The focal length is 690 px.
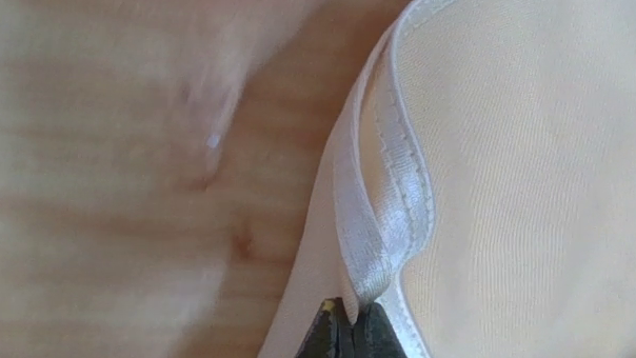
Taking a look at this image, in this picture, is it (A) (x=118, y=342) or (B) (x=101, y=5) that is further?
(A) (x=118, y=342)

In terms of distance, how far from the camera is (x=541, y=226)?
0.197 metres

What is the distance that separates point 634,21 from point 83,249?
0.512ft

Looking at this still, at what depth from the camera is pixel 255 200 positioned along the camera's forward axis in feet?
0.530

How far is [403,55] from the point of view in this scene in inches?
6.54

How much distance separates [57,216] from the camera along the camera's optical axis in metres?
0.145

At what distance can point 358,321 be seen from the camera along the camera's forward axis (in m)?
0.126

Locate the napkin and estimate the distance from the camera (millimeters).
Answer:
[607,132], 197 millimeters

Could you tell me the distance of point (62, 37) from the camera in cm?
13.6

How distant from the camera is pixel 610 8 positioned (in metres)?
0.185

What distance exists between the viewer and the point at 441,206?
7.16 inches

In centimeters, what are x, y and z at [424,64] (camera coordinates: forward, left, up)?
(16.9, -2.6, 2.8)

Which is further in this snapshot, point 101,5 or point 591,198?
point 591,198

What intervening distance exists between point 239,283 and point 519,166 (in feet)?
0.274

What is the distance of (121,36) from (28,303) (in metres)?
0.060

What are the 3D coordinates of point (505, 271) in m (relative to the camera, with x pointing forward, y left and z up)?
(0.197, -0.055, -0.027)

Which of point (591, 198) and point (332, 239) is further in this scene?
point (591, 198)
